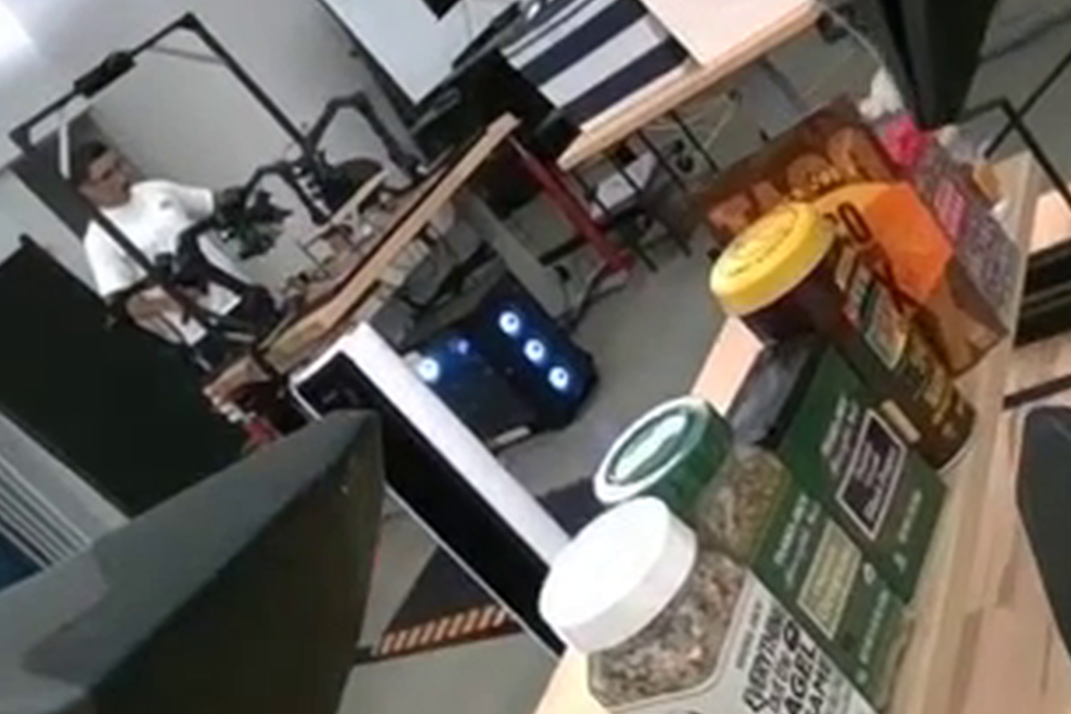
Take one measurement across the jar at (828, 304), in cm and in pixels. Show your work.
Physical size ≈ 11.3 cm
Opposite edges: (740, 236), (975, 418)
Size in the image = √((975 - 740)² + (418 - 236)²) = 297 px
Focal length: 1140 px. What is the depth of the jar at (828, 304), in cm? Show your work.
Distance from the camera = focal length · physical size / size in the image = 1140 · 11.3 / 297 = 43.4 cm
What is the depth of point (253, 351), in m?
3.89
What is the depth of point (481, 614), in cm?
306.6
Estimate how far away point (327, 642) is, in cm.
9.2
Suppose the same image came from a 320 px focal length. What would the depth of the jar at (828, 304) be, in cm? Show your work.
Distance from the camera = focal length · physical size / size in the image = 320 · 11.3 / 297 = 12.2 cm
